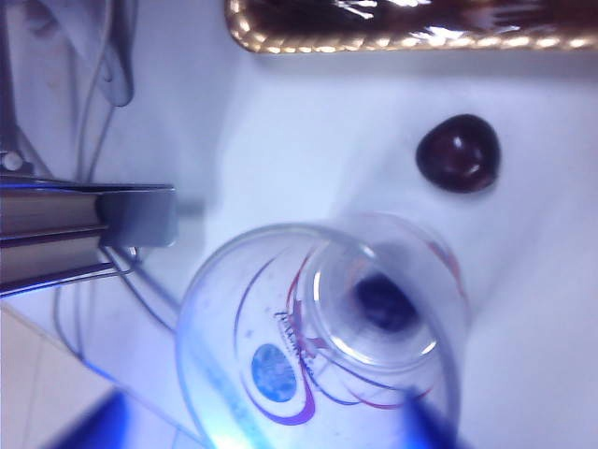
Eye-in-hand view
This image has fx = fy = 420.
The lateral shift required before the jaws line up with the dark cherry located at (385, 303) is 4.3 cm to the right.
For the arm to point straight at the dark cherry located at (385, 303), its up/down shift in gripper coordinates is 4.6 cm down.
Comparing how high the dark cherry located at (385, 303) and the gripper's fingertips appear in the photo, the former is higher.
